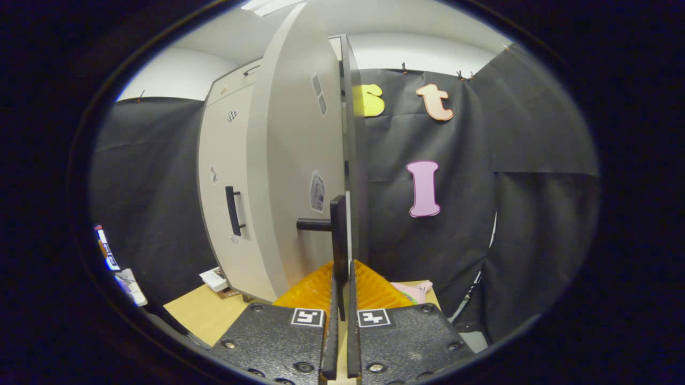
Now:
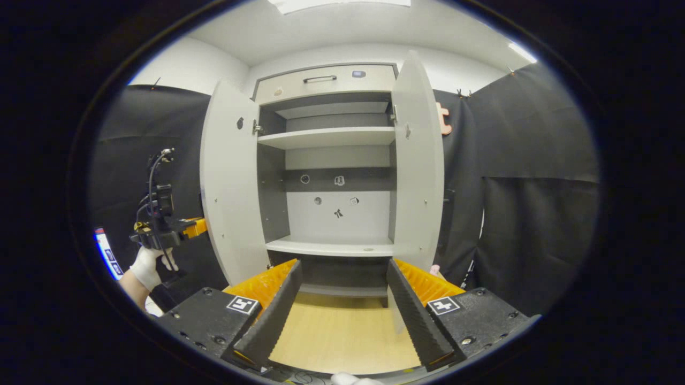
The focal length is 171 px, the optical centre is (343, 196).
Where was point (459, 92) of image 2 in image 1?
[459, 74]
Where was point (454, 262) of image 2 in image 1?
[457, 274]
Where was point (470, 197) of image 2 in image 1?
[479, 197]
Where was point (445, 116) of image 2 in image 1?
[444, 100]
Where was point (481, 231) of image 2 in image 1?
[492, 239]
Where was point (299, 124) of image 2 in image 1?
hidden
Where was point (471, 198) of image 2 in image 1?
[480, 198]
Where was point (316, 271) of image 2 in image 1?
hidden
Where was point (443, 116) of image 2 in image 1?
[442, 99]
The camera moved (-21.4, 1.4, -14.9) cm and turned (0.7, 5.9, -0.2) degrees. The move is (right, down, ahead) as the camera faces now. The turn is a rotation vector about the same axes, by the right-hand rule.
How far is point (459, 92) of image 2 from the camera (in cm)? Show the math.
Match in image 1: (459, 74)
Lens distortion: too large to triangulate
Estimated depth ≈ 92.6 cm
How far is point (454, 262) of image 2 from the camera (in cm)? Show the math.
Match in image 1: (457, 274)
Lens distortion: too large to triangulate
Estimated depth ≈ 107.1 cm
